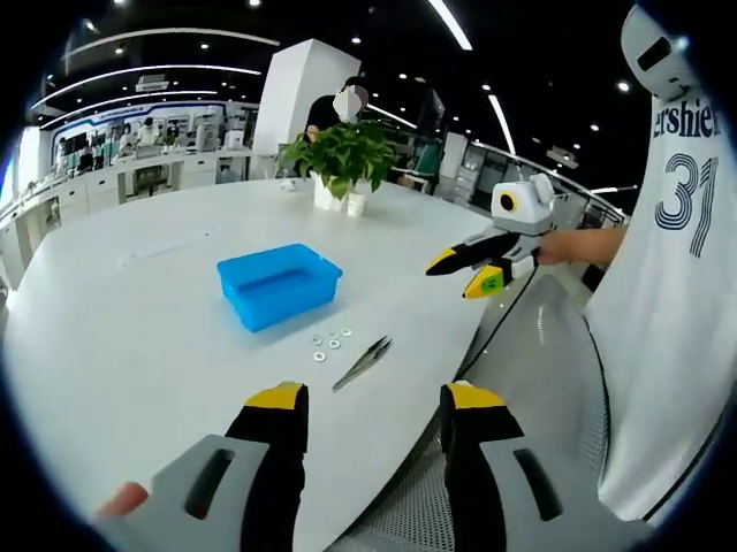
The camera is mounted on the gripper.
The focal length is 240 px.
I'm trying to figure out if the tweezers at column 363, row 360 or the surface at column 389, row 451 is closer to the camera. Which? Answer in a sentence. Looking at the tweezers at column 363, row 360 and the surface at column 389, row 451, the camera sits closer to the surface at column 389, row 451.
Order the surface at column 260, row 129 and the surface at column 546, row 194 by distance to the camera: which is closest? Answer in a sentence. From the camera's viewpoint, the closer of the surface at column 260, row 129 and the surface at column 546, row 194 is the surface at column 546, row 194.
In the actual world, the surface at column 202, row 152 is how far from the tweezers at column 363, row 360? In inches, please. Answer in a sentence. Going straight from the surface at column 202, row 152 to the tweezers at column 363, row 360 covers 140 inches.
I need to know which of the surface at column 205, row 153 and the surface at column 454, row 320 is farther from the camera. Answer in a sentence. Measured from the camera, the farther of the surface at column 205, row 153 and the surface at column 454, row 320 is the surface at column 205, row 153.
